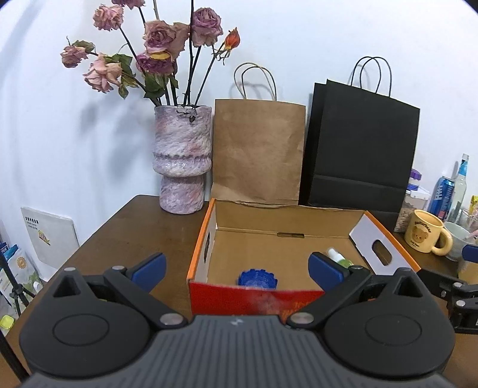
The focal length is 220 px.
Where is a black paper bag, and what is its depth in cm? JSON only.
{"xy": [359, 152], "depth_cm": 41.9}
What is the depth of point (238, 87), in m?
0.489
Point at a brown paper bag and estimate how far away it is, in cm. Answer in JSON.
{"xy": [257, 143], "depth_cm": 47.8}
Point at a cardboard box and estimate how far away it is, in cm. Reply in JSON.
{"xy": [241, 237], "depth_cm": 43.3}
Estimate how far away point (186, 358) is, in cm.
4.3
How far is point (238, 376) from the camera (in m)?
0.038
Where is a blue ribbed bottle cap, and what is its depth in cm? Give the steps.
Location: (253, 278)
Edge pixels: (239, 276), (277, 280)
Size in the image = sqrt((277 - 239)^2 + (280 - 276)^2) = 38 px
Real size ≈ 5.4 cm
Distance from the camera = focal length * real size / size in the image = 220 * 5.4 / 38 = 31.3 cm
